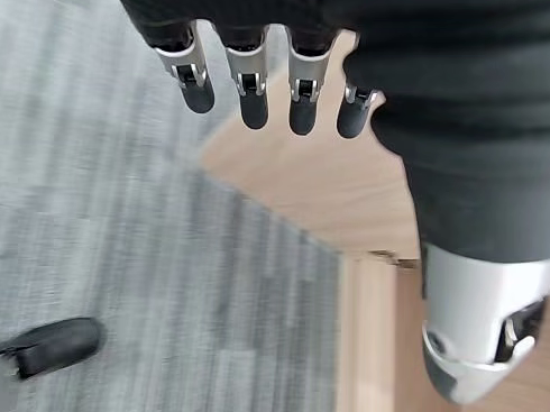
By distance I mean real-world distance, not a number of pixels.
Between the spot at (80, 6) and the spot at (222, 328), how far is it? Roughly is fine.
roughly 618 millimeters
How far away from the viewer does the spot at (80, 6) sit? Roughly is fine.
613 millimeters.
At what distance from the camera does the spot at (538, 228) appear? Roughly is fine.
The depth is 61 millimeters.
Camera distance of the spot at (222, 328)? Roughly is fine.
The spot at (222, 328) sits about 655 millimeters away.
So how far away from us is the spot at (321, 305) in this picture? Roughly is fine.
I'd say 776 millimeters.
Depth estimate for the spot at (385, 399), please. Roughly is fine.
The depth is 736 millimeters.
